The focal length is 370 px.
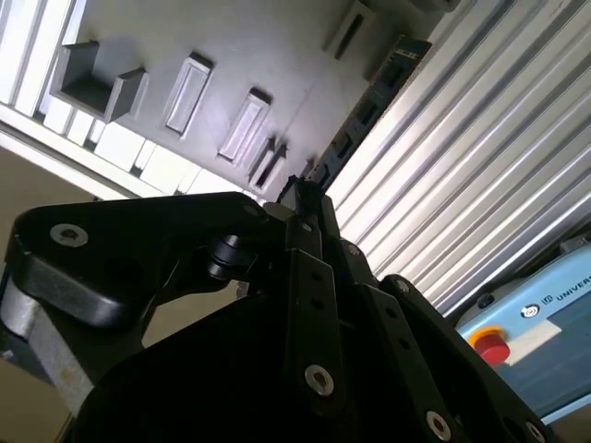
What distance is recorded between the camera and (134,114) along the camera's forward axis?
27.3 centimetres

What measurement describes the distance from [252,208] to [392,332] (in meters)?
0.055

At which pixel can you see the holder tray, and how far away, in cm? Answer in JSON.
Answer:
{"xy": [278, 55], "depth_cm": 25.4}

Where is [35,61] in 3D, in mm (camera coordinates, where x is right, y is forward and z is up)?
(-187, 261, 115)

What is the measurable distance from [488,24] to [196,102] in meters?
0.215

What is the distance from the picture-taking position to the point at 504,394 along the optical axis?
0.082 m

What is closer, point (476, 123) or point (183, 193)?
point (476, 123)

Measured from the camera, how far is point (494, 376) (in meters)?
0.088

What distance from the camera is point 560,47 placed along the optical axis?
0.261 meters

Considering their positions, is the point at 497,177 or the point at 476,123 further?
the point at 497,177

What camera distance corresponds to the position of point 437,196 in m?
0.320

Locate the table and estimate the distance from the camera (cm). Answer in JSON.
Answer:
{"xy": [479, 166], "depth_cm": 30.7}

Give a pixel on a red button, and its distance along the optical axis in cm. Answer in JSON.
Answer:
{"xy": [487, 346], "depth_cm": 33.6}

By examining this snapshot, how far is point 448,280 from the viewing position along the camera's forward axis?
36.7 cm

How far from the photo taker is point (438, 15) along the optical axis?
9.58 inches

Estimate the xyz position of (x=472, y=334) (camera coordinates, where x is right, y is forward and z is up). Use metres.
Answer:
(0.170, 0.347, -0.109)

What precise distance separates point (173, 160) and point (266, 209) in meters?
0.200

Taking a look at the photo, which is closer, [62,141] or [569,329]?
[62,141]

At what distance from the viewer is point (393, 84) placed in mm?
147

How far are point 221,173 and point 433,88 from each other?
178mm
